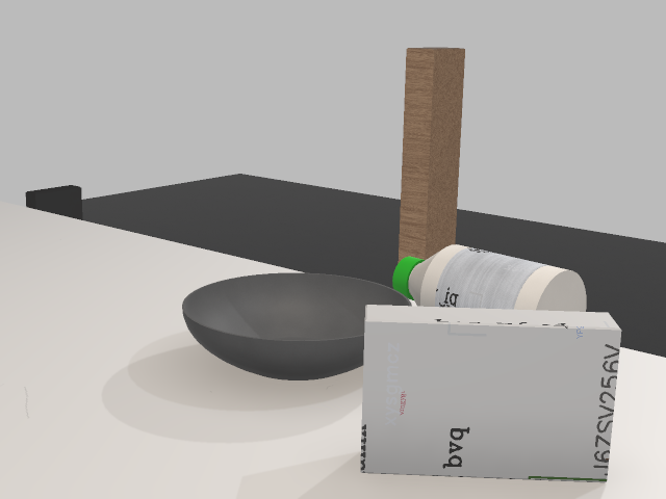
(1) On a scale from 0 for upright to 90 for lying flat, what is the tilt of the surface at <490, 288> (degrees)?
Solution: 32 degrees.
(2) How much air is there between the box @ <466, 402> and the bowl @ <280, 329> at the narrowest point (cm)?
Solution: 6.2 centimetres.
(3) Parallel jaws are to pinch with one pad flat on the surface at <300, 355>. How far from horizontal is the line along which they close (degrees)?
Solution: 21 degrees.
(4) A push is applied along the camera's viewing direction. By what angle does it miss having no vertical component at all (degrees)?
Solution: 14 degrees.
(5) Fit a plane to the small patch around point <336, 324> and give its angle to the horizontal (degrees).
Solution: 34 degrees.
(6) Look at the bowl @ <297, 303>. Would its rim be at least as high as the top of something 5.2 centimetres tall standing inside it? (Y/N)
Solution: N.
